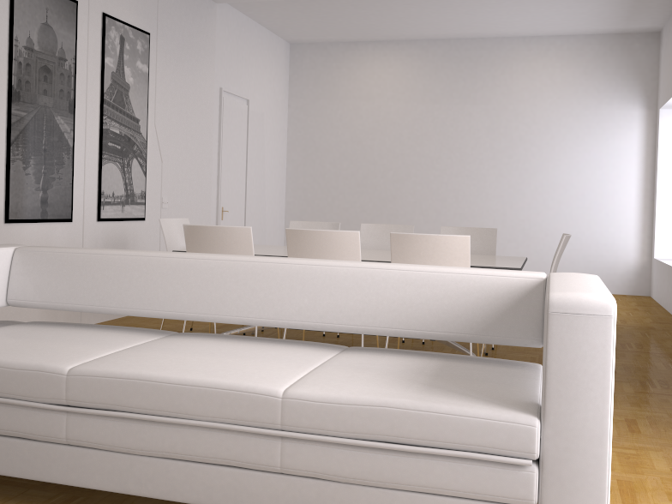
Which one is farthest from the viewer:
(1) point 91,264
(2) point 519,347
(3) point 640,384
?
(2) point 519,347

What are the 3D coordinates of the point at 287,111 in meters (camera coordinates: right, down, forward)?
(-0.73, -2.12, 11.40)

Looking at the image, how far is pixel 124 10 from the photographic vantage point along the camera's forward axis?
6694 mm

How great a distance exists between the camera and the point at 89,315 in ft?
21.2

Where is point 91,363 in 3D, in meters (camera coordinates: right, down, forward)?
(-0.82, 0.37, 2.57)

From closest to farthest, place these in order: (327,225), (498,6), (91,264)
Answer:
(91,264)
(327,225)
(498,6)

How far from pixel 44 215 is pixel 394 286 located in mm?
3830

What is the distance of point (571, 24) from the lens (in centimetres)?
967

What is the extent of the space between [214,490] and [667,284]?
24.9 ft

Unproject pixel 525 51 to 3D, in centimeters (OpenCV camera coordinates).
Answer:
(263, -277, 1042)

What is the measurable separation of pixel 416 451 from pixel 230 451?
0.58m

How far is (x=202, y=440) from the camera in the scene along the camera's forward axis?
7.82 feet

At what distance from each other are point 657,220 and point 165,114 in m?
6.39

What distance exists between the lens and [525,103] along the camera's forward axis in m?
10.5

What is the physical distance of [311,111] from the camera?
11306 millimetres

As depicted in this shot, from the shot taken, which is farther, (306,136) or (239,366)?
(306,136)

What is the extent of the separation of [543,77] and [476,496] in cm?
911

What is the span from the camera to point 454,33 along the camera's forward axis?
10.4 metres

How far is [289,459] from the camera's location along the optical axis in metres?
2.31

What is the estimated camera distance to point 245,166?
9890mm

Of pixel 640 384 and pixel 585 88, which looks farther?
pixel 585 88

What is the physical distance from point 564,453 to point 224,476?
102 centimetres

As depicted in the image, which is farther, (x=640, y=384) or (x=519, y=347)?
(x=519, y=347)
